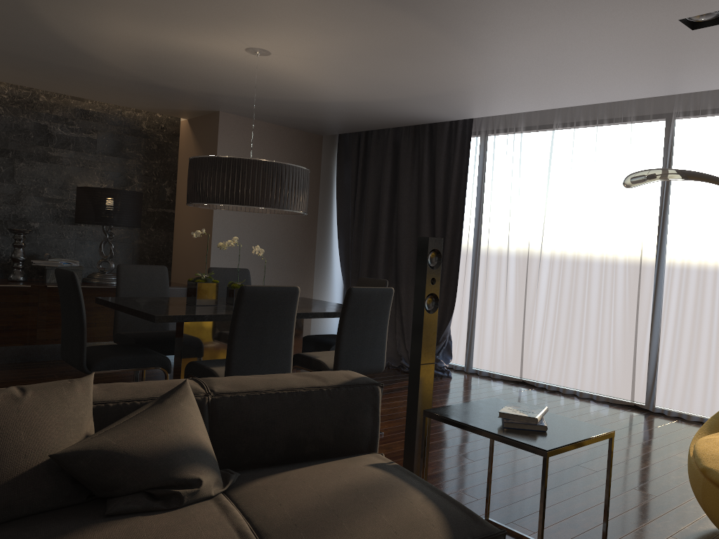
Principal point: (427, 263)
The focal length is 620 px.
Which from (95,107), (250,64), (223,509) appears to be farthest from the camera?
(95,107)

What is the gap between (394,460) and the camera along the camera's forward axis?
354 centimetres

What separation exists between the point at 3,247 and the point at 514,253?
4.87m

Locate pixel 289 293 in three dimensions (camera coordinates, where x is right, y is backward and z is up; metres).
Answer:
(-0.76, -3.41, -0.16)

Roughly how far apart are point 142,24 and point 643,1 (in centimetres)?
296

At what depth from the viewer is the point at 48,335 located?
5.54 m

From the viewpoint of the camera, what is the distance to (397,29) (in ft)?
11.9

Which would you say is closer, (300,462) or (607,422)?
(300,462)

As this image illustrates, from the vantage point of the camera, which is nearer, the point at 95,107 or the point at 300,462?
the point at 300,462

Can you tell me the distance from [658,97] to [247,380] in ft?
14.0

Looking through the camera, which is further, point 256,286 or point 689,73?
point 689,73

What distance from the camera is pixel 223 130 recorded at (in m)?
6.31

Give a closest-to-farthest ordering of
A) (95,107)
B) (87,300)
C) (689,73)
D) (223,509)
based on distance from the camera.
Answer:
1. (223,509)
2. (689,73)
3. (87,300)
4. (95,107)

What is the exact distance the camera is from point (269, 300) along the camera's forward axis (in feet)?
10.9

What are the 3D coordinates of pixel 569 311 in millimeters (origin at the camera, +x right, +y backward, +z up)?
(1300, -5641, -438)

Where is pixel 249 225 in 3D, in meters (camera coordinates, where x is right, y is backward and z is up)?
(-1.90, -6.60, 0.40)

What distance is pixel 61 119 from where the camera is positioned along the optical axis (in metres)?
6.14

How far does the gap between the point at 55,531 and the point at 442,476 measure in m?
2.13

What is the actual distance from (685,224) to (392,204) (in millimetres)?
3110

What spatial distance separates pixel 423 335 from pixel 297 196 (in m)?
1.74

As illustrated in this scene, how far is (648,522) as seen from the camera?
9.53ft

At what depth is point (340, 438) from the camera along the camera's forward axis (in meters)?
2.36

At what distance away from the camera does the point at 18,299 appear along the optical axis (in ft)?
17.6
